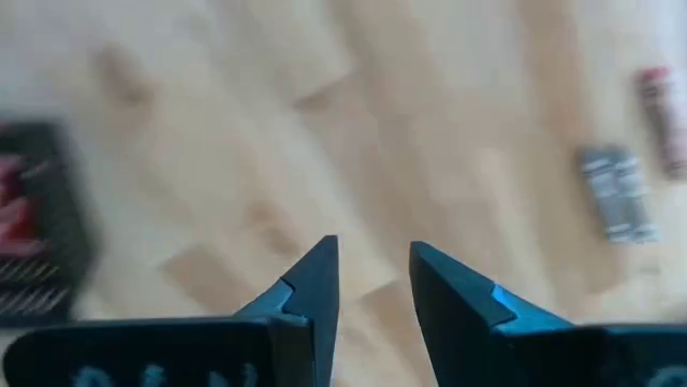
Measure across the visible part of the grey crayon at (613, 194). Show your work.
Real size ≈ 3.8 cm
Edges: (593, 200), (644, 186)
Size in the image = √((644 - 593)² + (200 - 186)²) = 53 px
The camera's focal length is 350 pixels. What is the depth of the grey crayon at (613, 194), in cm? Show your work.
Depth = focal length × real size / size in the image = 350 × 3.8 / 53 = 25.1 cm
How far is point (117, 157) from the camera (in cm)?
19.7
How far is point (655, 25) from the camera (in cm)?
19.9
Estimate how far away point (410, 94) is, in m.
0.201
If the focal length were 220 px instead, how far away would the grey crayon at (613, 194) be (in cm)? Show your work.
Depth = focal length × real size / size in the image = 220 × 3.8 / 53 = 15.8 cm
